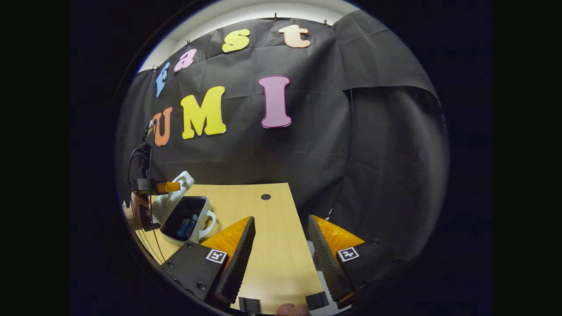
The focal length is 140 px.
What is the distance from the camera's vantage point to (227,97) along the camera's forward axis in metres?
0.682

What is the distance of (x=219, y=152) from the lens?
2.669ft

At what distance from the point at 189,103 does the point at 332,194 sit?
120.0 centimetres

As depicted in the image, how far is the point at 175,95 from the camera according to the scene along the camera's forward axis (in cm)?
60.1

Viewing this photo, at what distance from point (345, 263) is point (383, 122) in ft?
2.497

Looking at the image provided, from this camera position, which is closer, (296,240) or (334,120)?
(296,240)

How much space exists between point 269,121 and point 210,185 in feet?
2.004

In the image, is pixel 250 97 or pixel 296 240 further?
pixel 250 97

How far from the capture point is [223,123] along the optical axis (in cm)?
75.2

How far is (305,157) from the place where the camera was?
0.867 metres

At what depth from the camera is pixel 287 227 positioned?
1.874 ft

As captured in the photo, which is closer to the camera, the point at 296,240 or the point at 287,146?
the point at 296,240

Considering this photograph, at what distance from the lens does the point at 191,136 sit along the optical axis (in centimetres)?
74.7

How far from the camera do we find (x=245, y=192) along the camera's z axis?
2.738ft

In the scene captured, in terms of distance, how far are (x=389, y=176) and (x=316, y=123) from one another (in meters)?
0.524

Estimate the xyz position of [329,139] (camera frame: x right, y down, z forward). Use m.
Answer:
(0.302, -0.221, 0.823)

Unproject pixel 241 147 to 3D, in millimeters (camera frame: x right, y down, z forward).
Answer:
(-217, -159, 808)

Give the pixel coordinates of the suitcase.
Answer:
(186, 215)
